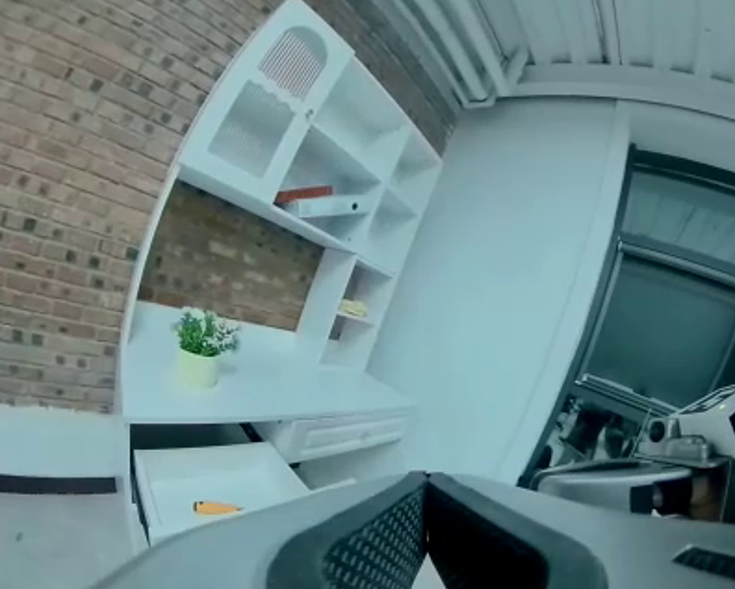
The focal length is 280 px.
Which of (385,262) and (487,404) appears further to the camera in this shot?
(385,262)

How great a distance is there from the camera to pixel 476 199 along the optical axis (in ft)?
5.02

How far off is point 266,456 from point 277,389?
0.643ft

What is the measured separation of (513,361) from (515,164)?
1127 mm

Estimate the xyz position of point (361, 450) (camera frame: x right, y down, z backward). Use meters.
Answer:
(-0.053, 0.749, -1.240)

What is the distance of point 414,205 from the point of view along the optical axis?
136.9cm

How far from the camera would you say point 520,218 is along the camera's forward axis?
132.3cm

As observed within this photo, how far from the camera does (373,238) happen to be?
4.824ft

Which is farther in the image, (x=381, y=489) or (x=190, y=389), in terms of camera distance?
(x=190, y=389)

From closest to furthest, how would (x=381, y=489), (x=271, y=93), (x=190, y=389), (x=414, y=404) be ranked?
(x=381, y=489), (x=190, y=389), (x=271, y=93), (x=414, y=404)

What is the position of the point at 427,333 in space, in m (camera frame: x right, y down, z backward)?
(0.322, 0.208, -1.476)

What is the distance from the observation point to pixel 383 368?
160.0 cm

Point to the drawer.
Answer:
(160,506)

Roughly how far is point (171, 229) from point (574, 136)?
197.4cm

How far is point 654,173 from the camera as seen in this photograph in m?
1.17

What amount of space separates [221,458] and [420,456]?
3.422ft

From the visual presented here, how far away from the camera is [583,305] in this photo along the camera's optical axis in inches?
39.76

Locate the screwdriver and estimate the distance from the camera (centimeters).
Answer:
(216, 510), 49.5 centimeters

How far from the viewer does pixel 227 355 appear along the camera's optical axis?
916mm
